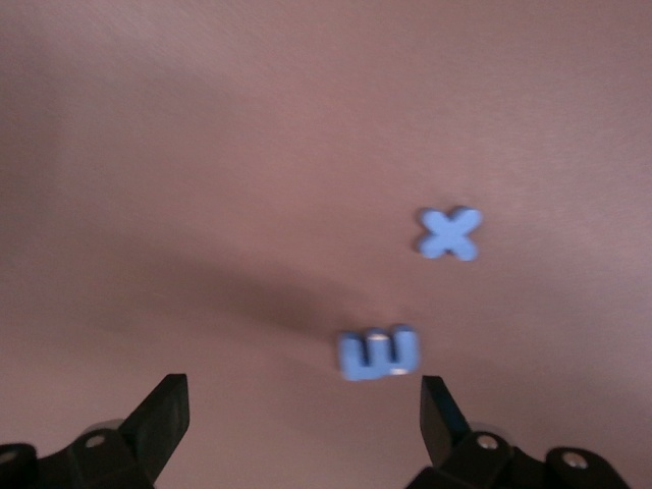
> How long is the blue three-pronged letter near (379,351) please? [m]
0.039 meters
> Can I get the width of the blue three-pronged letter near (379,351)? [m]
0.025 meters
